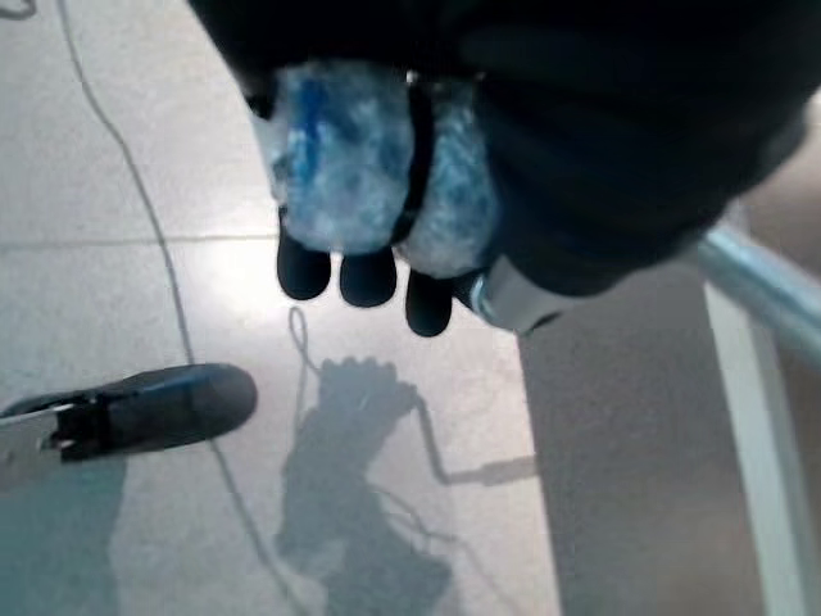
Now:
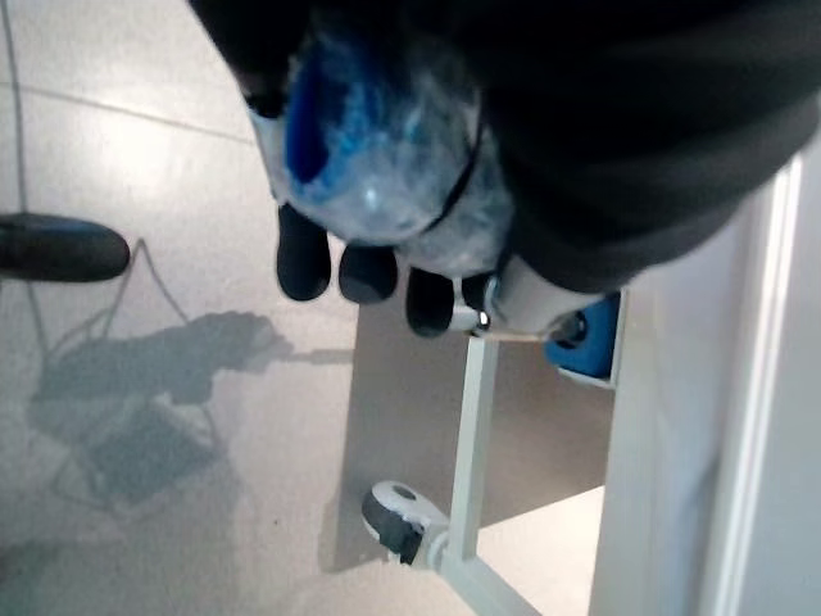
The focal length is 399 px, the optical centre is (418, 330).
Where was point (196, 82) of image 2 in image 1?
hidden
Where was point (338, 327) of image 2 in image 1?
[507, 429]
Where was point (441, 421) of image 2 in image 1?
[683, 536]
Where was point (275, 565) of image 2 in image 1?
out of view
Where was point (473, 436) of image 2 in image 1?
[800, 585]
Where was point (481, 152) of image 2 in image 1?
moved
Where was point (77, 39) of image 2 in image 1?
[172, 177]
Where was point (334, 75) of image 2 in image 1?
moved
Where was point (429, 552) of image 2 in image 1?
out of view
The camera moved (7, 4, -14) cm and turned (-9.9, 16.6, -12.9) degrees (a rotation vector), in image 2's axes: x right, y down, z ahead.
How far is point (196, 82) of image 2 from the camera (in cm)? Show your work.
In image 1: hidden, so can't triangulate
Estimated depth: about 48.1 cm
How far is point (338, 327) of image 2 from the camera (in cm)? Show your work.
In image 1: (507, 429)
Lens distortion: small
With the camera's turn undone = (507, 429) rotated by (9.9, -16.6, 12.9) degrees = (374, 361)
Disparity in x = 374 - 338 = 36 px
Pixels from centre = 374 - 418 = -44 px
Depth = (focal length * move right - pixels from centre * move ahead) / disparity = (399 * 7 - (-44) * (-14)) / 36 = (2793 - 616) / 36 = 2177 / 36 = 60.5 cm
